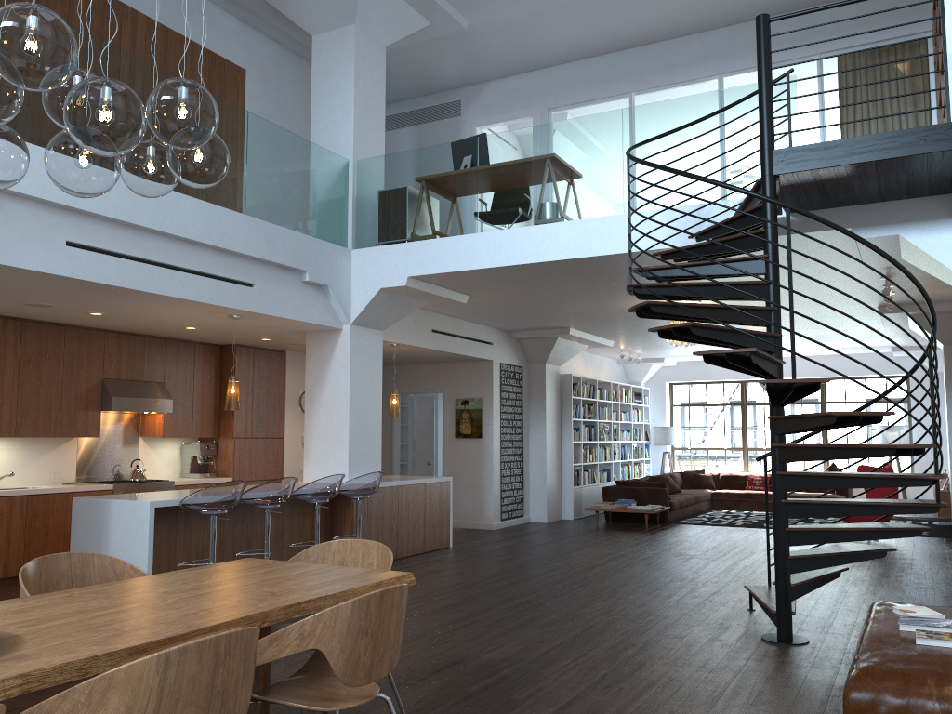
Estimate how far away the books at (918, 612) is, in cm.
413.5
